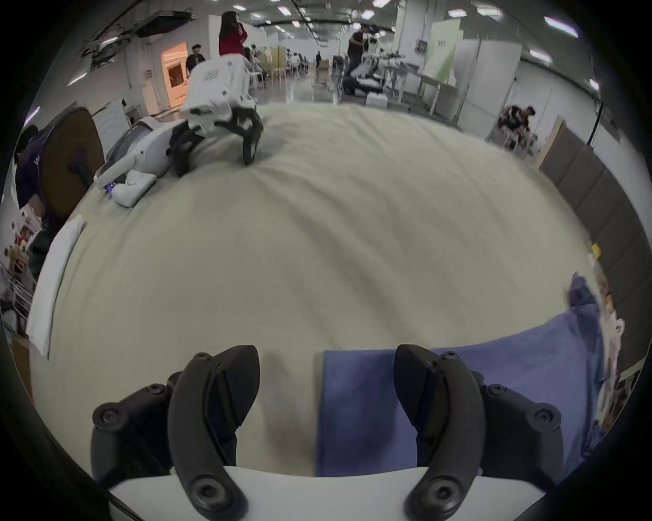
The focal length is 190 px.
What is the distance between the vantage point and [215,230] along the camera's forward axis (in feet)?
0.536

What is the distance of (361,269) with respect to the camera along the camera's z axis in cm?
14.7

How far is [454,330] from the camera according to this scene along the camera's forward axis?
0.120 m

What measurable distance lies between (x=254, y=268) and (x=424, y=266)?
140 millimetres

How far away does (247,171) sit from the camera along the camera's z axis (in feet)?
0.720

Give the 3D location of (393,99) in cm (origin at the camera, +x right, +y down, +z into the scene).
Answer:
(118.5, -286.2, 248.1)

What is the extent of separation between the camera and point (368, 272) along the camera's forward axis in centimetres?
14.5

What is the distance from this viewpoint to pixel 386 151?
0.886 feet

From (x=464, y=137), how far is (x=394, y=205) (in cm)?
55.9

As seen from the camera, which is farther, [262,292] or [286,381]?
[262,292]

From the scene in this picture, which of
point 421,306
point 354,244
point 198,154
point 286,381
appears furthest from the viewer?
point 198,154

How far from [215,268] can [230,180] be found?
131 millimetres

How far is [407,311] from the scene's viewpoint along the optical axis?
0.129 metres

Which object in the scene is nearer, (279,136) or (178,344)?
(178,344)

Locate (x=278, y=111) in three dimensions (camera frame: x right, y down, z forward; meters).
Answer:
(-0.123, -0.381, 0.385)

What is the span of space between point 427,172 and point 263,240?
252mm

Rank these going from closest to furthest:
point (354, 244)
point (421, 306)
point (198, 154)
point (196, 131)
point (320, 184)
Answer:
point (421, 306), point (354, 244), point (320, 184), point (196, 131), point (198, 154)

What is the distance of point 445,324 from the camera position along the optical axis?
0.123m

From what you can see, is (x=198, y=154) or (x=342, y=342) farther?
(x=198, y=154)

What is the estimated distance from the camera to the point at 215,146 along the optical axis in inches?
10.76

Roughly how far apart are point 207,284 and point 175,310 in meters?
0.037

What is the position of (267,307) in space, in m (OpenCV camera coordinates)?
(-0.041, 0.032, 0.126)

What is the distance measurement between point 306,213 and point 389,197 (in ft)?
0.313
